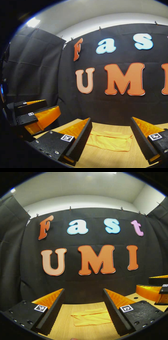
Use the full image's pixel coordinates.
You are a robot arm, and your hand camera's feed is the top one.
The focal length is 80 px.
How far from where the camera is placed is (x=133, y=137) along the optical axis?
1.173 ft

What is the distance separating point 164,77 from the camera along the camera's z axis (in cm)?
37.9

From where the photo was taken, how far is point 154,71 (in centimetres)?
43.9

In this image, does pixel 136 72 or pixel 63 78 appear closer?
pixel 136 72

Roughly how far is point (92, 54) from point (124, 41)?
1.273 feet

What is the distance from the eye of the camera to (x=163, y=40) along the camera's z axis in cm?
32.4

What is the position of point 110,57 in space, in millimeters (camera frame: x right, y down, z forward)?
(249, -301, 698)

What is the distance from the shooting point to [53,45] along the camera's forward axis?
949 millimetres

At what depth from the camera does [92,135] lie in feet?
1.609

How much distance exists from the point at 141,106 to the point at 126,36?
841 millimetres

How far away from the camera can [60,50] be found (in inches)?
41.13

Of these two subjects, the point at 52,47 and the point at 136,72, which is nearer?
the point at 136,72

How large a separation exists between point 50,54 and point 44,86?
1.588 ft

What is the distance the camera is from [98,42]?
789 mm

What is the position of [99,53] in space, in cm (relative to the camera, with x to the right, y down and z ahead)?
(14.6, -38.5, 77.8)

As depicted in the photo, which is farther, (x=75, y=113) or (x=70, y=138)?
(x=75, y=113)

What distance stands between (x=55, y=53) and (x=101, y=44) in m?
0.658
